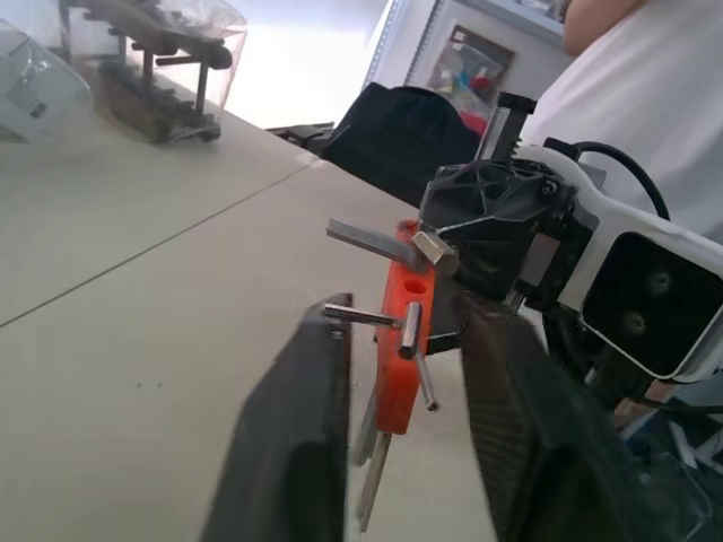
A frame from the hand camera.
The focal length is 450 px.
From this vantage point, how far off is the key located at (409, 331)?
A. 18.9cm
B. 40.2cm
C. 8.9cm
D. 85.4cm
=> C
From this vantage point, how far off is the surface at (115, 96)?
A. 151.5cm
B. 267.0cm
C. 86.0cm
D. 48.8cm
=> D
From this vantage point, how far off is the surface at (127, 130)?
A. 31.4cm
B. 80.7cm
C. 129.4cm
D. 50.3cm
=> D
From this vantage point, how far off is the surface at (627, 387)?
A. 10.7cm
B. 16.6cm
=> B
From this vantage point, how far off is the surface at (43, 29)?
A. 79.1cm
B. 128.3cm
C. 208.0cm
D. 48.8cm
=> D
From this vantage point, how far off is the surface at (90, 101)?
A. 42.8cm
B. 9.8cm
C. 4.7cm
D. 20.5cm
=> A
